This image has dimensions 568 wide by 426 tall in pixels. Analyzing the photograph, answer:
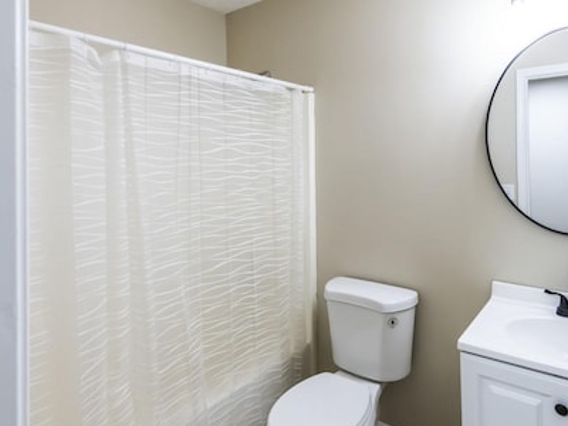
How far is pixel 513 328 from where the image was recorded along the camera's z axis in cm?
123

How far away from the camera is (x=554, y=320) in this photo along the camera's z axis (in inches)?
49.0

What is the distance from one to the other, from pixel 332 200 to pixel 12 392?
1799 millimetres

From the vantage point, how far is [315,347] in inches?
86.3

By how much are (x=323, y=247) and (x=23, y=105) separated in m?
1.83

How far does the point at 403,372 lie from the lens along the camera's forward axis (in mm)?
1687

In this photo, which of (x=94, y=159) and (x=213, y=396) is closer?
(x=94, y=159)

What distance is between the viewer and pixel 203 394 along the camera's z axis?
5.36 feet

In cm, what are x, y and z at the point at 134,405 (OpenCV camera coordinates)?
(-52, 70, 146)

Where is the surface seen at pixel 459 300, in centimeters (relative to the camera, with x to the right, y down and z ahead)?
(78, 39, 159)

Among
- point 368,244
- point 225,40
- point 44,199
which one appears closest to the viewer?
point 44,199

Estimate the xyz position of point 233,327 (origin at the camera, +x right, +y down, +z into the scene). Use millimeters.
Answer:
(-214, 520, 1784)

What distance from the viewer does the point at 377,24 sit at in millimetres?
1856

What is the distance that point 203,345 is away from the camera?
5.48 ft

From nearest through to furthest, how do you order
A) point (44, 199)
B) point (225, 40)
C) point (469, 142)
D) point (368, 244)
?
point (44, 199) < point (469, 142) < point (368, 244) < point (225, 40)

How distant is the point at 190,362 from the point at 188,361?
0.6 inches

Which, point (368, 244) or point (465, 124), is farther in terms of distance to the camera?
point (368, 244)

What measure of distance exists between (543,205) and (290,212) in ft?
3.87

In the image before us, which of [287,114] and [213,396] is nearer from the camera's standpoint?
[213,396]

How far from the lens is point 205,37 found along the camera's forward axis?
2.52 meters

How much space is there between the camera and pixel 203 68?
5.40ft

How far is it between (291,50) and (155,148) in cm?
111

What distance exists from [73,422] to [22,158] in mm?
1239
